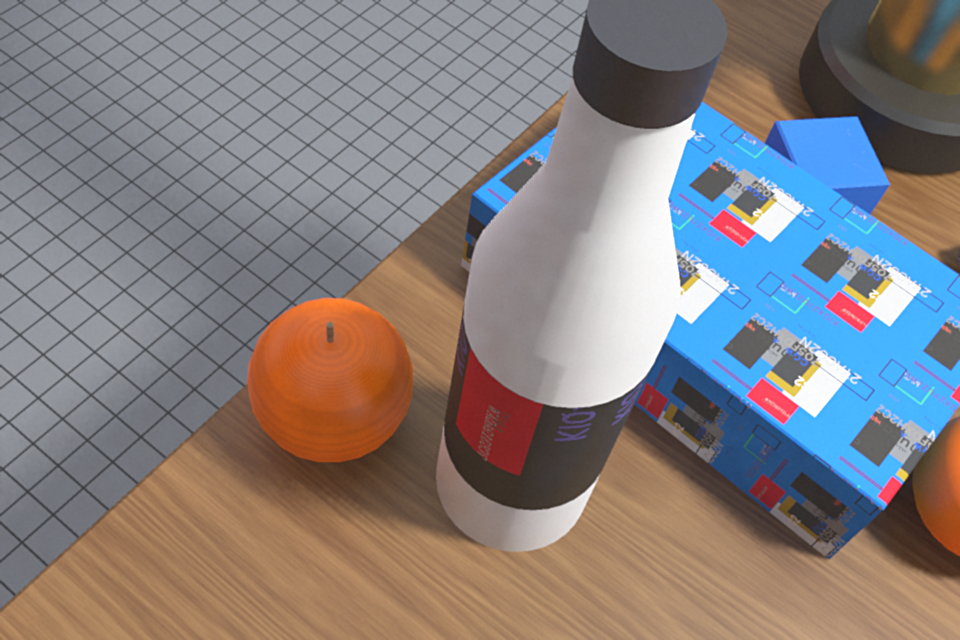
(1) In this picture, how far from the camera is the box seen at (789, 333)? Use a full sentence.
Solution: Along the camera's viewing axis, the box seen at (789, 333) is 403 millimeters out.
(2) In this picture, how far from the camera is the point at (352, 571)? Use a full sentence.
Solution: Along the camera's viewing axis, the point at (352, 571) is 386 millimeters out.
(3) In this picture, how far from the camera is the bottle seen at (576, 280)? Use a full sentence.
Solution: Along the camera's viewing axis, the bottle seen at (576, 280) is 266 millimeters out.
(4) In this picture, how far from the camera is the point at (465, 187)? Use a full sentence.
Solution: Along the camera's viewing axis, the point at (465, 187) is 492 millimeters out.
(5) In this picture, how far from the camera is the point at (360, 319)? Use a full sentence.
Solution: Along the camera's viewing axis, the point at (360, 319) is 382 millimeters out.
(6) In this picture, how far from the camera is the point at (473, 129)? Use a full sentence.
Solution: Along the camera's viewing axis, the point at (473, 129) is 1354 millimeters out.
